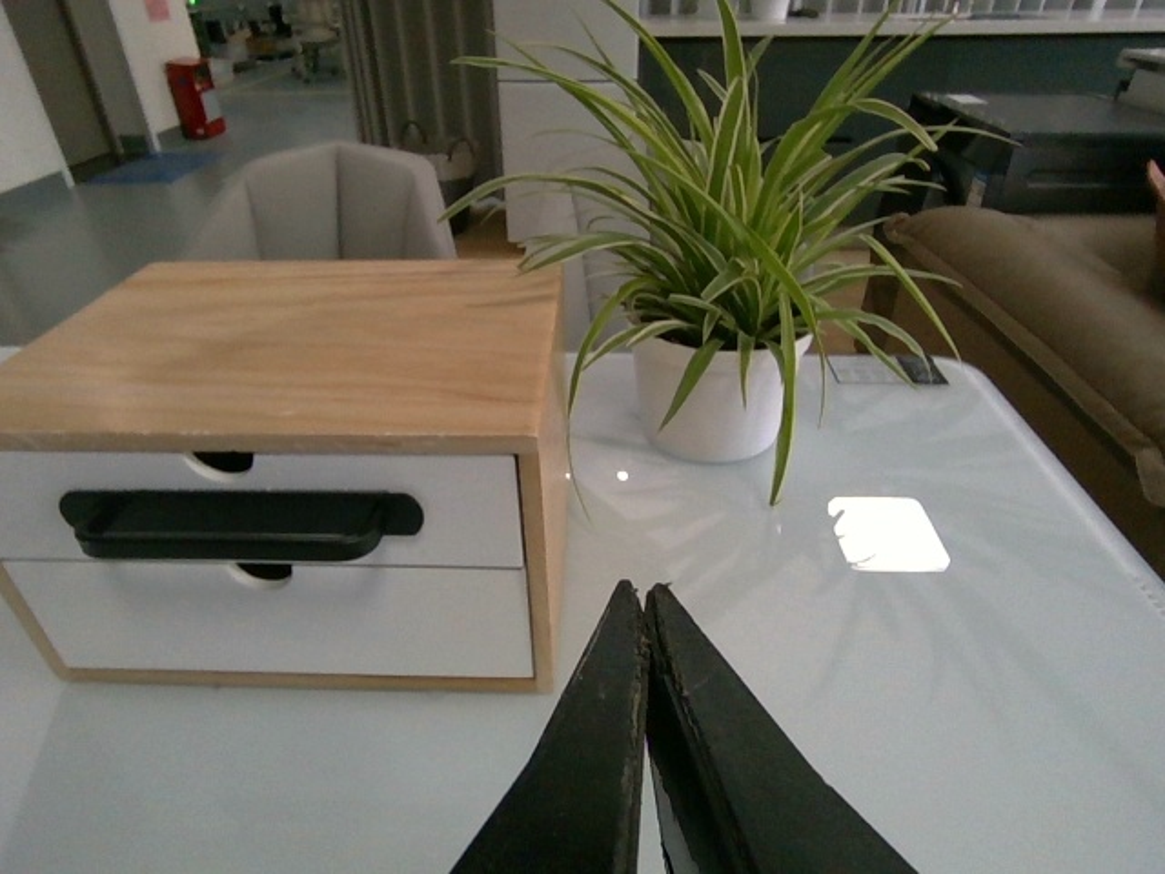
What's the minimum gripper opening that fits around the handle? ~3.7cm
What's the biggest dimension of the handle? ~18.6cm
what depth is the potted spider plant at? ~61.3cm
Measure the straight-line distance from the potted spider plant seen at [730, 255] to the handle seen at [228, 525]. ~43.9cm
